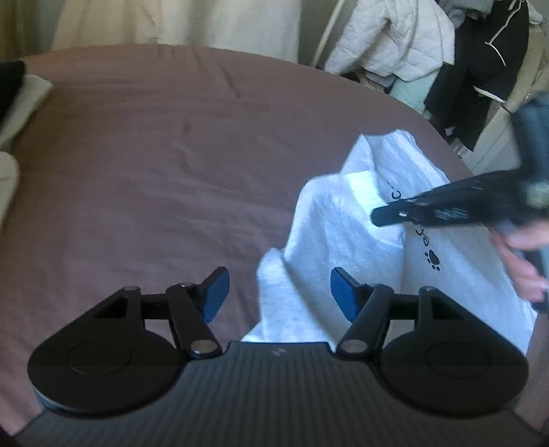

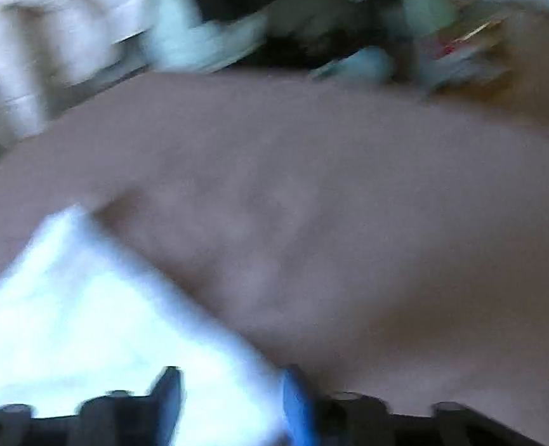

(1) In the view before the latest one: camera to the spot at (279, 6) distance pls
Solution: 57cm
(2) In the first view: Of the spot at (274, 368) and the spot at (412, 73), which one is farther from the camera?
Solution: the spot at (412, 73)
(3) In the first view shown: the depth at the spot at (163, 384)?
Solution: 5cm
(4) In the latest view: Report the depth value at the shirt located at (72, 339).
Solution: 24cm
